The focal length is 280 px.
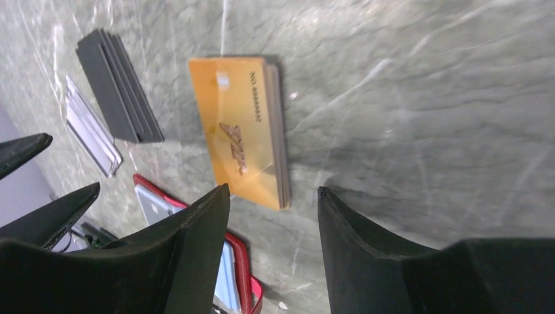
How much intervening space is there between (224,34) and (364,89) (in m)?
0.08

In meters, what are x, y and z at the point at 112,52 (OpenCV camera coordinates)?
(-0.131, -0.080, 0.217)

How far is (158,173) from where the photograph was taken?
26.6 centimetres

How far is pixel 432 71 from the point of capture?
0.10m

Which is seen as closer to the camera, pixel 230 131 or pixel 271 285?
pixel 230 131

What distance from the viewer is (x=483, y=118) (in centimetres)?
9.5

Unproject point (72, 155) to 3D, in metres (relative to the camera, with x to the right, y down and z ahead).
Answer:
(-0.311, 0.000, 0.416)

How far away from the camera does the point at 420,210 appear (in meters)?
0.12

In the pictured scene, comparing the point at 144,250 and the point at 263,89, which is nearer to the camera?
the point at 144,250

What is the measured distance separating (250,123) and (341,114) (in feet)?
0.16

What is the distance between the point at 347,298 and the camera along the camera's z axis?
76mm

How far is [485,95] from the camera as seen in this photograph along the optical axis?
92 millimetres

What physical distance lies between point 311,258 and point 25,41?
0.40 metres

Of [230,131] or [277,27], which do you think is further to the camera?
[230,131]

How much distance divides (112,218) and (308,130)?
1.377 feet

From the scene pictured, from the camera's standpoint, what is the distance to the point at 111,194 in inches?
15.26

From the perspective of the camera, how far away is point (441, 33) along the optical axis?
0.301ft
